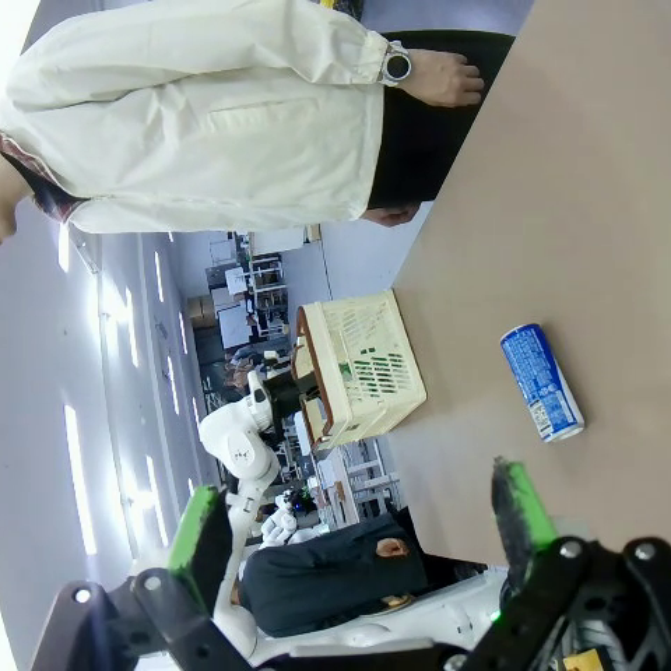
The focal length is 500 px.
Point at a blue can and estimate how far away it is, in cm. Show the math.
Pixel: (551, 404)
Edge pixels: (521, 392), (561, 374)
Size in the image = √((561 - 521)² + (392 - 374)²) = 44 px
Physical size ≈ 5.0 cm
Distance from the camera = focal length × physical size / size in the image = 500 × 5.0 / 44 = 56.8 cm
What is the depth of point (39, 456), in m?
2.559
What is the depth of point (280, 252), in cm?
528.2
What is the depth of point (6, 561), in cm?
182.3
